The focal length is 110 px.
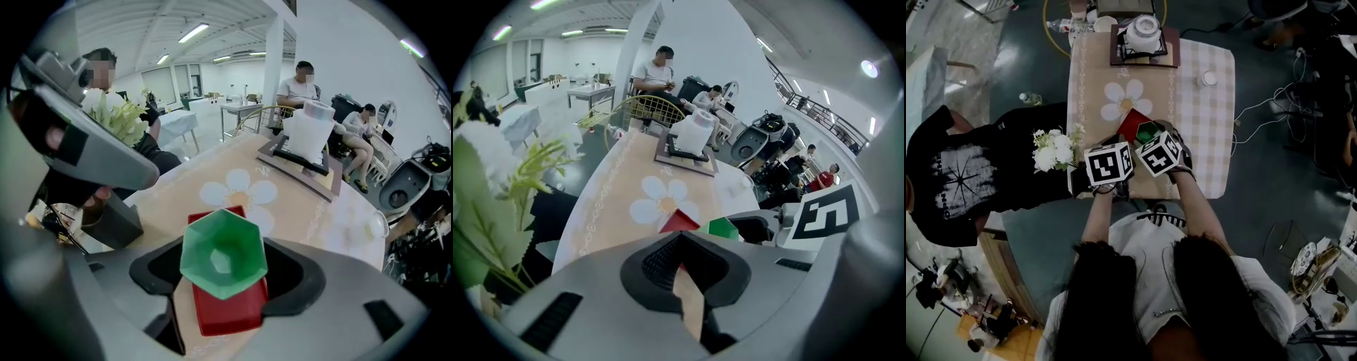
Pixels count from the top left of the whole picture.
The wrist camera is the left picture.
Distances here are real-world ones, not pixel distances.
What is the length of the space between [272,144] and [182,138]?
2582 mm

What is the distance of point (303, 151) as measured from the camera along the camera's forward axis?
0.732 ft

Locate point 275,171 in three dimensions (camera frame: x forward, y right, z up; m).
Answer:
(0.269, 0.132, 0.033)

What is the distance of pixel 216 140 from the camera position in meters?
2.232

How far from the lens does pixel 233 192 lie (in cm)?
23.4

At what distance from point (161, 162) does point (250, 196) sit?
1.535 ft

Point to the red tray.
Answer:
[229, 318]

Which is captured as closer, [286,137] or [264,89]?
[286,137]

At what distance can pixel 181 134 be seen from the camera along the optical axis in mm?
1499

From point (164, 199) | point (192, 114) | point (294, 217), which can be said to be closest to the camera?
point (294, 217)

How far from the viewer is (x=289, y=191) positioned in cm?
22.4

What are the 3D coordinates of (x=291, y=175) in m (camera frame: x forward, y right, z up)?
(0.254, 0.172, 0.020)

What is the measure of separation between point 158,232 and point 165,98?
18.282 feet

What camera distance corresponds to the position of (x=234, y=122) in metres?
2.664

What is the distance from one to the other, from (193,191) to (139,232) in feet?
0.483

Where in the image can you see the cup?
(224, 256)

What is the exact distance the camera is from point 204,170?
28.5cm

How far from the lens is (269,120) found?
1921 millimetres

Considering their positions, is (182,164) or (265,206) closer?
(265,206)
